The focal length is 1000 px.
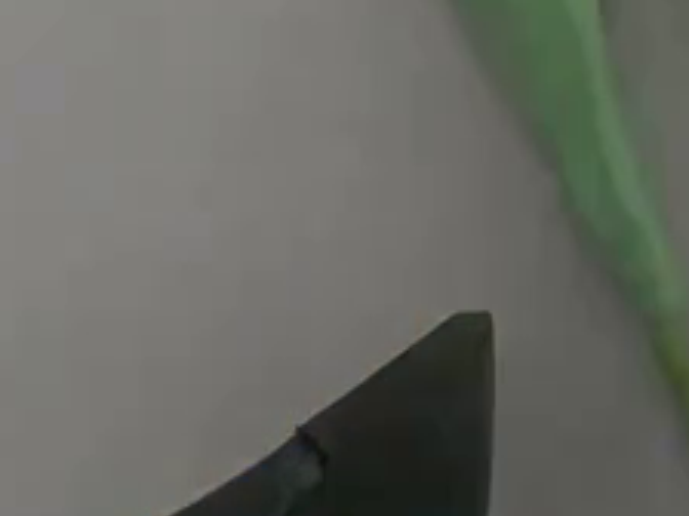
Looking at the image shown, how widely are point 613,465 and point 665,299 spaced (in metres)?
0.02

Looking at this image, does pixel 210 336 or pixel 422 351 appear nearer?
pixel 422 351

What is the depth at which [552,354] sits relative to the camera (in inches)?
4.90

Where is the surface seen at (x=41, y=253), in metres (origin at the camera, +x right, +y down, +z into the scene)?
(-0.042, -0.001, 0.154)

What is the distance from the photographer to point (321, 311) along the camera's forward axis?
0.14m

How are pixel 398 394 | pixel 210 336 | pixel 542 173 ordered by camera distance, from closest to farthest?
pixel 398 394 < pixel 542 173 < pixel 210 336

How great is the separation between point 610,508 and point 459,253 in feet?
0.12

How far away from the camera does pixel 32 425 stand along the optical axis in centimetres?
15.7

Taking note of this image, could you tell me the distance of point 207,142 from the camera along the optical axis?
142 millimetres

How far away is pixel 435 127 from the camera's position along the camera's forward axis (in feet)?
0.42

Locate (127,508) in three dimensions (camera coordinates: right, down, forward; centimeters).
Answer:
(-2.9, 3.5, 15.1)

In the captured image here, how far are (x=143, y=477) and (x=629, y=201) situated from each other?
3.10 inches

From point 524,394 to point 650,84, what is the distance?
4.2 centimetres

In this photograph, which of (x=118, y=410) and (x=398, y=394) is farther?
(x=118, y=410)

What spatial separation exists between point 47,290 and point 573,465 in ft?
0.26

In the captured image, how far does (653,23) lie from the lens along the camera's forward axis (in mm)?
116

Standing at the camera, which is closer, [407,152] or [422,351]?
[422,351]

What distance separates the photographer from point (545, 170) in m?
0.12

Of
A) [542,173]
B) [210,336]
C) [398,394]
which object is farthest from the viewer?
[210,336]

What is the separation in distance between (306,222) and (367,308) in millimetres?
14

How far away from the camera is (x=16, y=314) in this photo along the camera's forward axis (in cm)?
15.7

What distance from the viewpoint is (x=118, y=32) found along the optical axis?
0.481ft

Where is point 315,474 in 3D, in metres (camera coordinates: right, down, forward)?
(-0.002, 0.015, 0.071)
